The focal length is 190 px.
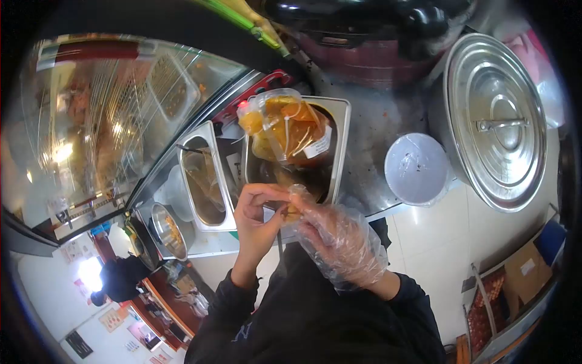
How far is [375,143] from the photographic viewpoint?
0.294m

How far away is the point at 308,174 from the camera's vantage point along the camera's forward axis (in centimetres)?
31.9

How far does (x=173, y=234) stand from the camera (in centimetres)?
57.6

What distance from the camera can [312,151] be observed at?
0.237 metres

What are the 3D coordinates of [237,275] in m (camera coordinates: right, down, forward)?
(-0.078, 0.151, 0.263)

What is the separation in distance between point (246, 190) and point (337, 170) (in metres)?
0.120

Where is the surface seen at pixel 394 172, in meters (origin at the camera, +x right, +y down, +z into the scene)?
(0.176, -0.013, 0.270)

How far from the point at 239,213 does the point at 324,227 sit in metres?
0.112

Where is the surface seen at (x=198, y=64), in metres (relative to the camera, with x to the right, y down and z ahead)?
(-0.157, -0.207, 0.261)

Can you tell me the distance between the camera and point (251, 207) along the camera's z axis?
0.823ft

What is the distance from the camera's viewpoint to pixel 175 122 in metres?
0.294

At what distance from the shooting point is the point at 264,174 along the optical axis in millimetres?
312

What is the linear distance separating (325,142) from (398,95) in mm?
179

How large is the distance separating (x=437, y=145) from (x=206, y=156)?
13.37 inches

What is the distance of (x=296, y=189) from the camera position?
241 millimetres

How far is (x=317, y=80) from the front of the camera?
0.317 meters
